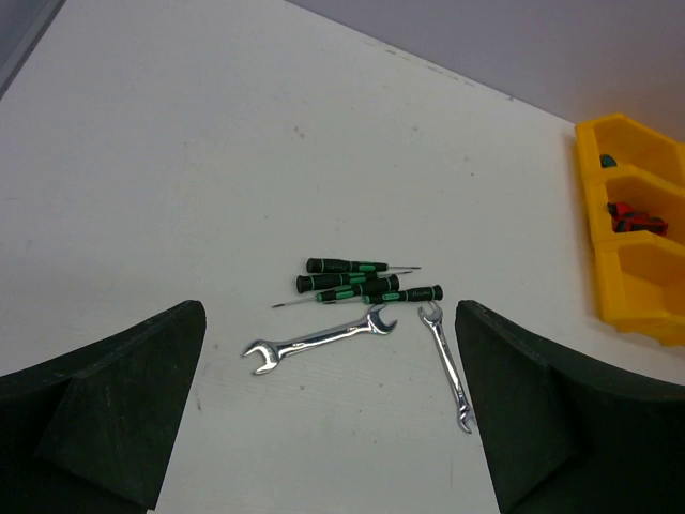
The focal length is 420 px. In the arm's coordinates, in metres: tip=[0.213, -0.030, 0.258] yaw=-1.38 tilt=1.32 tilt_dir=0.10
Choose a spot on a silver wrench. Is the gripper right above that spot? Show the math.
Silver wrench: at (274, 352)
Spot straight below the gripper: (241, 396)
Gap right in the picture ≈ 0.028 m
Gap up in the picture ≈ 0.043 m
Picture right, in the arm's axes = (cos(yaw), sin(yaw)) = (cos(-1.38), sin(-1.38)) = (0.190, -0.982)
Picture up, in the arm's axes = (-sin(yaw), cos(yaw)) = (0.982, 0.190)
Move = gap right × picture right + gap up × picture up = 0.028 × (0.190, -0.982) + 0.043 × (0.982, 0.190) = (0.048, -0.019) m
Goal = tip + move = (0.213, -0.030) + (0.048, -0.019) = (0.261, -0.049) m
Length of the move = √(0.048² + (-0.019)²) = 0.052 m
Lined up (within 0.02 m)? 0.052 ≥ 0.02, so no
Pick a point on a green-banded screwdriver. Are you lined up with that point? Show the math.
Green-banded screwdriver: at (386, 284)
Spot straight below the gripper: (241, 396)
Gap right in the picture ≈ 0.148 m
Gap up in the picture ≈ 0.126 m
Picture right, in the arm's axes = (cos(yaw), sin(yaw)) = (cos(-1.38), sin(-1.38)) = (0.190, -0.982)
Picture up, in the arm's axes = (-sin(yaw), cos(yaw)) = (0.982, 0.190)
Move = gap right × picture right + gap up × picture up = 0.148 × (0.190, -0.982) + 0.126 × (0.982, 0.190) = (0.152, -0.121) m
Goal = tip + move = (0.213, -0.030) + (0.152, -0.121) = (0.365, -0.151) m
Length of the move = √(0.152² + (-0.121)²) = 0.194 m
Lined up (within 0.02 m)? 0.194 ≥ 0.02, so no
